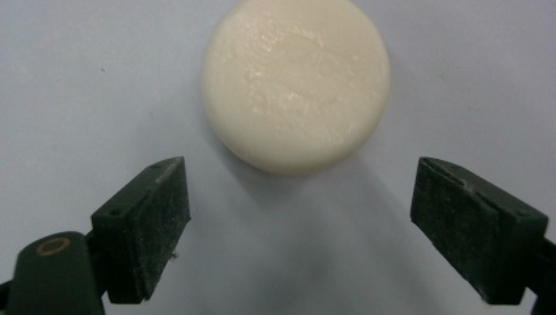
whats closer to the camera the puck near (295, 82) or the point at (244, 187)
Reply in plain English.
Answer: Pretty sure it's the puck near (295, 82).
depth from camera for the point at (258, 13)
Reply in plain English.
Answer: About 9.3 centimeters from the camera.
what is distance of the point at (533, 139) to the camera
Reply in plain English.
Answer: Around 12.3 centimeters.
